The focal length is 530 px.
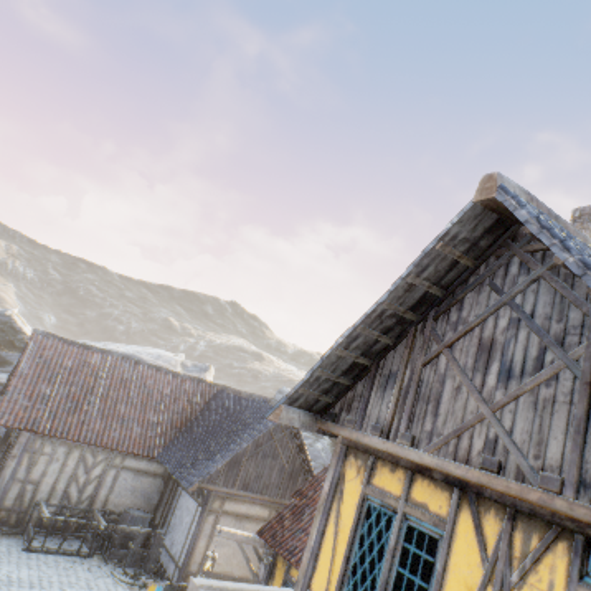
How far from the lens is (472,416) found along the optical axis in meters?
5.34

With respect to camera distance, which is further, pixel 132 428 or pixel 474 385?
pixel 132 428

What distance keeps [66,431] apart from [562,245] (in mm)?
19356

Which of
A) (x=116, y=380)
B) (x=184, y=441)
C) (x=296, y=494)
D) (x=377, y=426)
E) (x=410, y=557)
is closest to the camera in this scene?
(x=410, y=557)

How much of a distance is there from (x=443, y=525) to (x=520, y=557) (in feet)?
3.20

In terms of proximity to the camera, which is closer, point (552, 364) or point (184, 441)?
point (552, 364)

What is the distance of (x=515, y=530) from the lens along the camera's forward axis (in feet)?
15.8

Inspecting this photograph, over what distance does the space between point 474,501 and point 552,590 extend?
1073 mm

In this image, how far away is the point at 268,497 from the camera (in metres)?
18.7

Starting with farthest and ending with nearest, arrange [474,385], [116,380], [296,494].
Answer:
[116,380] → [296,494] → [474,385]

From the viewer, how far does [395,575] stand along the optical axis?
5.96 metres

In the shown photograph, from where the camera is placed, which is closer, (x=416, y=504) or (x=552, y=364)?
(x=552, y=364)

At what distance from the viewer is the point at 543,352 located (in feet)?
15.9

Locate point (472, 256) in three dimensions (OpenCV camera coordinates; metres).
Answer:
(2.13, -0.46, 6.01)

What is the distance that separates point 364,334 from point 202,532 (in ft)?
43.7

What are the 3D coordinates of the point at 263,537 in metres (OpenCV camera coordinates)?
(-0.64, 5.86, 13.93)

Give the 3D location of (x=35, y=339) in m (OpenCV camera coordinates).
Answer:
(-9.63, 1.52, 22.10)

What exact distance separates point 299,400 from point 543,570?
3911 mm

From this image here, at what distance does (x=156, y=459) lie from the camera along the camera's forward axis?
837 inches

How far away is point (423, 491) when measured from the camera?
6.01 meters

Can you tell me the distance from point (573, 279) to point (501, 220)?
1161 millimetres

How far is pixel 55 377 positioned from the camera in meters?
21.4

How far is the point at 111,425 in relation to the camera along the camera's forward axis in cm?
2113
